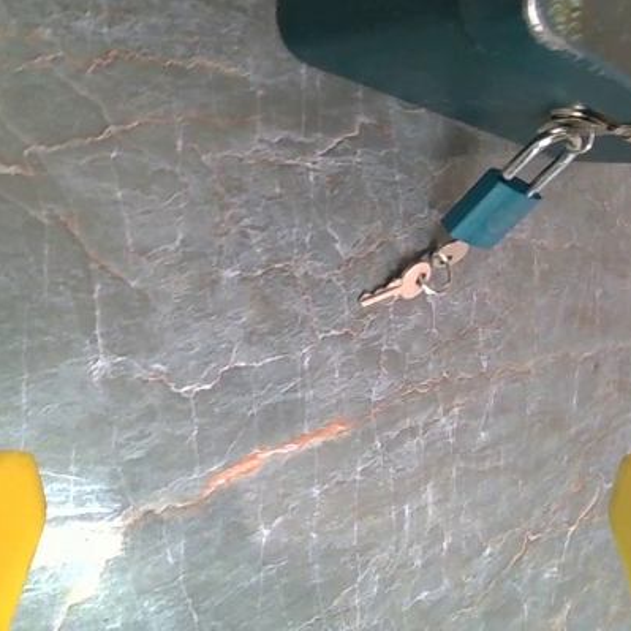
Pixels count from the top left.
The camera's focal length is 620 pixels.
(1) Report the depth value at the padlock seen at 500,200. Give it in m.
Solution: 0.194
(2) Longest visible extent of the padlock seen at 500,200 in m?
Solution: 0.047
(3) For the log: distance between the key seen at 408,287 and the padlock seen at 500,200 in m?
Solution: 0.042
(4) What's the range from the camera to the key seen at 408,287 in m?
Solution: 0.210
